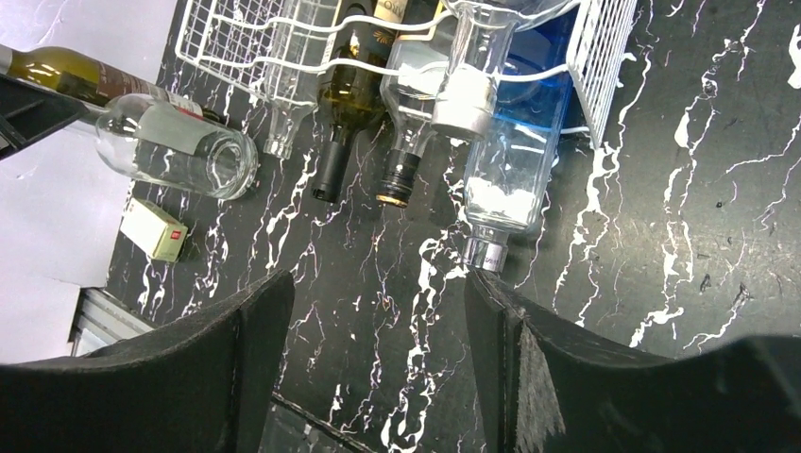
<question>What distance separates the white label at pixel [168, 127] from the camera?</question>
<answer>43.2 centimetres</answer>
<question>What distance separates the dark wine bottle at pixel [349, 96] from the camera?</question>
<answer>38.8 centimetres</answer>
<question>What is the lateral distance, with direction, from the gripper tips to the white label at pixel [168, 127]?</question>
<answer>23.6 centimetres left</answer>
